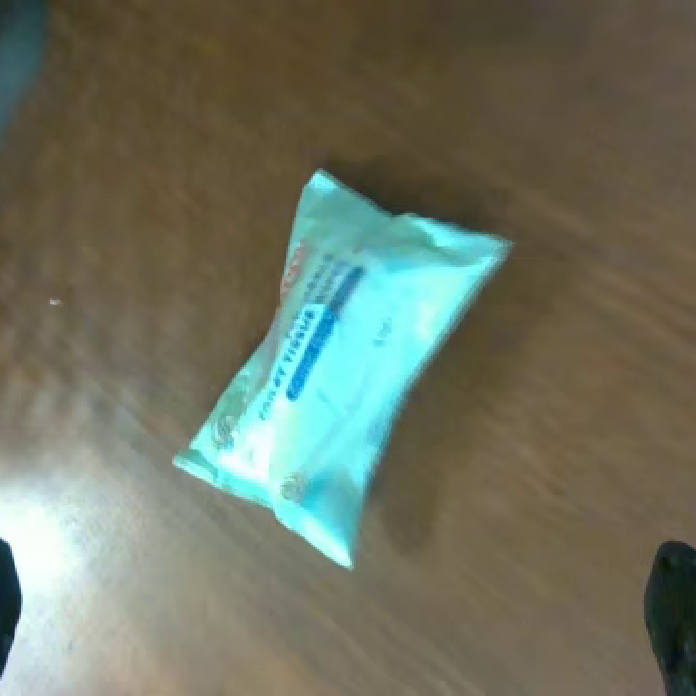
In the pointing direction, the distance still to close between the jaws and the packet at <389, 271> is 13 cm.
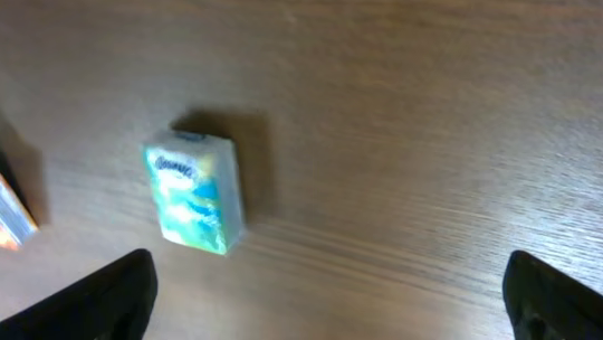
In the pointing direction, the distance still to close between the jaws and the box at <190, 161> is 11 cm.
